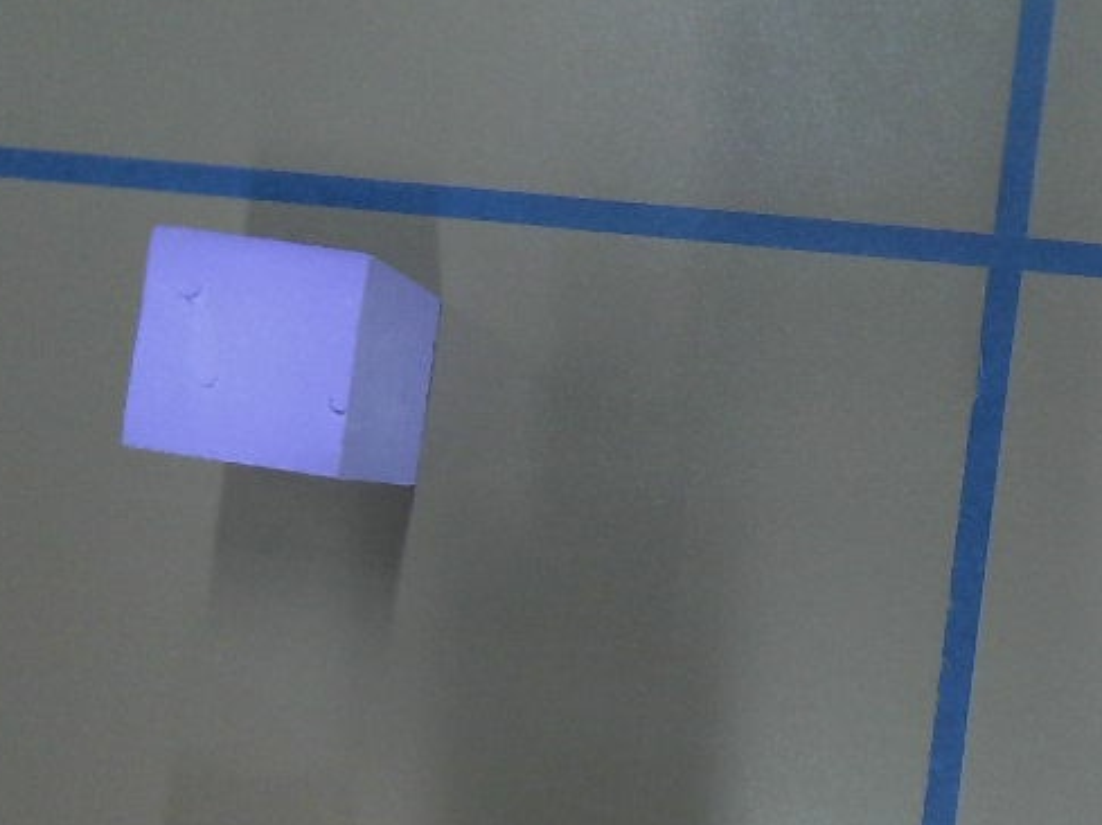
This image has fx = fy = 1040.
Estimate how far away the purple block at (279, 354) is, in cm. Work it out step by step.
True size ≈ 8.1 cm
Edge pixels: (138, 334), (428, 377)
Apparent size = √((428 - 138)² + (377 - 334)²) = 293 px
Depth = focal length × true size / apparent size = 1040 × 8.1 / 293 = 28.8 cm
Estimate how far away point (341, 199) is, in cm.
33.5
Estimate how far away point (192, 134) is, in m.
0.339
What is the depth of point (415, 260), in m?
0.334
